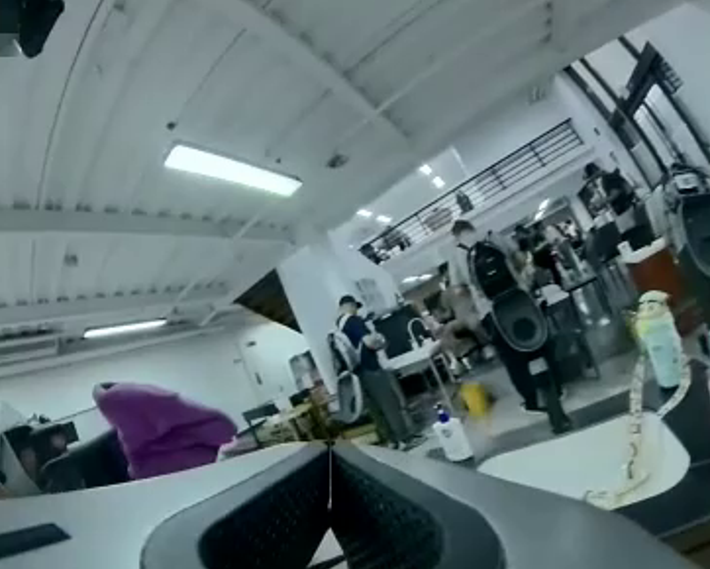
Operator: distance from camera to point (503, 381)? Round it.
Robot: 2.80 m
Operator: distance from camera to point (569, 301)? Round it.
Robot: 2.18 m
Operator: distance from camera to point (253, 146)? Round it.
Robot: 2.17 m
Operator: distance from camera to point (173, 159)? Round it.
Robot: 1.51 m
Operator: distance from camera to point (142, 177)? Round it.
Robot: 1.85 m
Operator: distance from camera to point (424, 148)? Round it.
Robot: 2.91 m
